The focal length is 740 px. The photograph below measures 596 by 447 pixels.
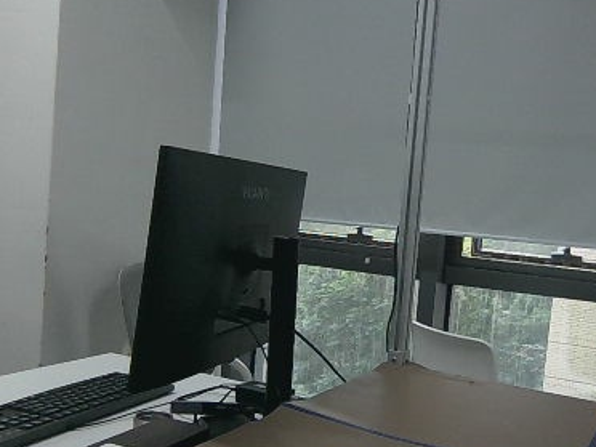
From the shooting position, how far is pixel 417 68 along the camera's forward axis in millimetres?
1327

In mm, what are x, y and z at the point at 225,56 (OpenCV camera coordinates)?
(-272, -630, 2886)

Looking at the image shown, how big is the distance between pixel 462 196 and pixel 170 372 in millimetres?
1690

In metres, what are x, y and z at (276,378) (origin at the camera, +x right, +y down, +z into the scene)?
(-0.034, 0.243, 1.157)

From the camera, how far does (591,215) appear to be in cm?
233.4

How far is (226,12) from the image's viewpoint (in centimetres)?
288.3

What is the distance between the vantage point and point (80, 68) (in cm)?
229.5

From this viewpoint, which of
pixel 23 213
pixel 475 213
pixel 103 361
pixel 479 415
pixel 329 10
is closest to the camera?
pixel 479 415

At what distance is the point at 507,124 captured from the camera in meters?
2.447

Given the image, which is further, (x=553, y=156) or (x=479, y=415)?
(x=553, y=156)

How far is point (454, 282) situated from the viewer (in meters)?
2.736

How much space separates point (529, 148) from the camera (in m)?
2.417

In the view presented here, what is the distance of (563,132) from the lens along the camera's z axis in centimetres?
237.0

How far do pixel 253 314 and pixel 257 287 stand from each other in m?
0.045

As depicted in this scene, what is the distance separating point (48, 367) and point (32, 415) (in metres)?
0.377

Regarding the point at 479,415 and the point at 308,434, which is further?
the point at 479,415

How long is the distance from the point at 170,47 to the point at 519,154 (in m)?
1.242

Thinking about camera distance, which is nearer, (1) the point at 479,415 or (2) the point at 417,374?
(1) the point at 479,415

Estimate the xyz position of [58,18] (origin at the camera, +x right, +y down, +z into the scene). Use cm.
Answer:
(-67.6, -58.1, 220.7)

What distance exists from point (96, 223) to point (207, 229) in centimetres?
143.6

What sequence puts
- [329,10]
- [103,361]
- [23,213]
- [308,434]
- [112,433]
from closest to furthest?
[308,434] < [112,433] < [103,361] < [23,213] < [329,10]

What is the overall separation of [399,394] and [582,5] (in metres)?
1.713

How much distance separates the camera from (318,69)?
2732mm
